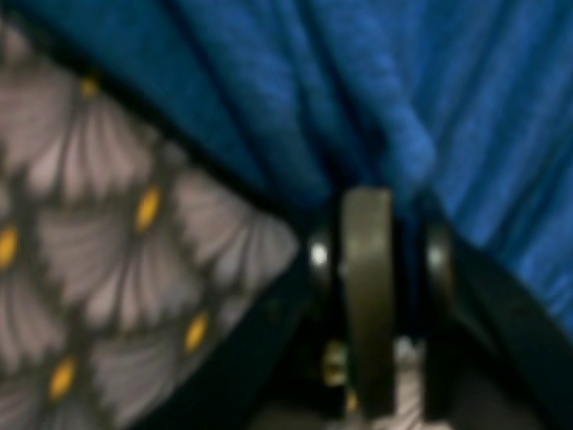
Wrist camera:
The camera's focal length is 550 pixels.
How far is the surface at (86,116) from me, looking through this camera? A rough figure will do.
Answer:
About 117 mm
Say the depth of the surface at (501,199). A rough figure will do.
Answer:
About 113 mm
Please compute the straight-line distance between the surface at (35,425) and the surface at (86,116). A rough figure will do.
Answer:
About 63 mm
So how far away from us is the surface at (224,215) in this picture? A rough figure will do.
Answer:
About 119 mm
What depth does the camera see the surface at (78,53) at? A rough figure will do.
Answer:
About 115 mm
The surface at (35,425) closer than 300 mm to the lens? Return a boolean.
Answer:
True
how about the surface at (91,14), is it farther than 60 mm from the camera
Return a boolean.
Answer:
True
